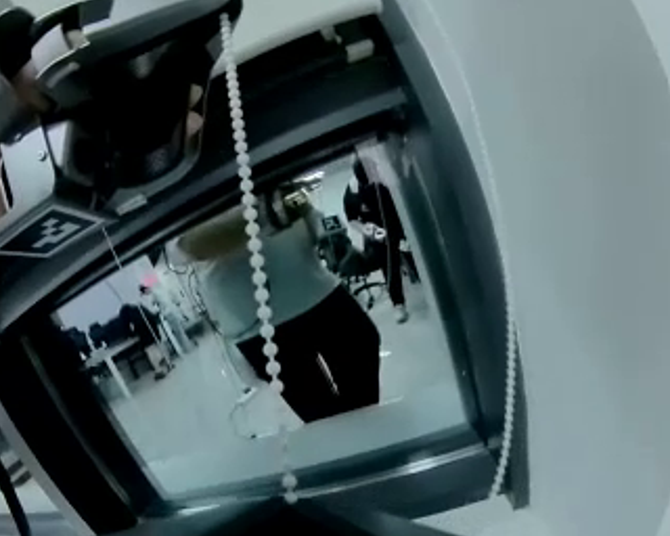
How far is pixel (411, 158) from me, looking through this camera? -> Close to 46.0 centimeters.
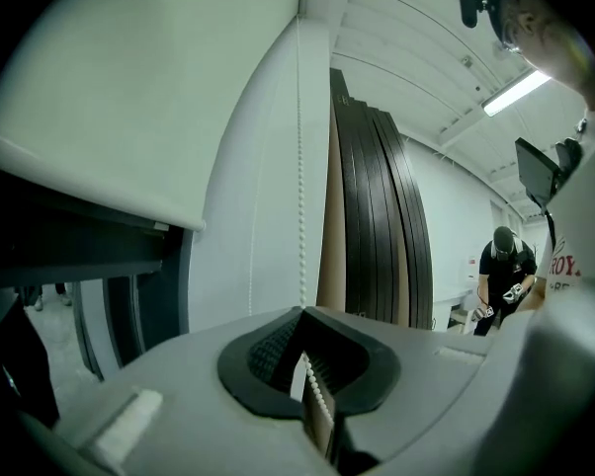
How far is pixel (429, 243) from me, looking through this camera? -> Close to 47.4 centimeters.
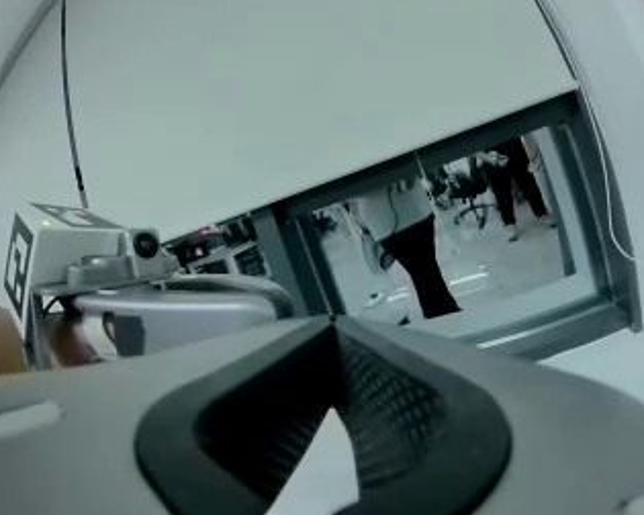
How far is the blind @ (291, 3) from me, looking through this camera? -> Close to 70.1 centimeters.
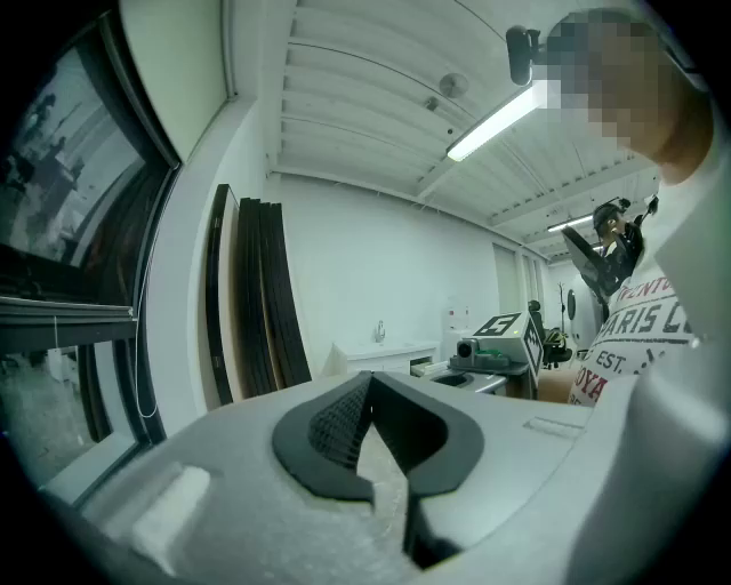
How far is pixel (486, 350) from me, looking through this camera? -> Close to 17.1 centimeters.
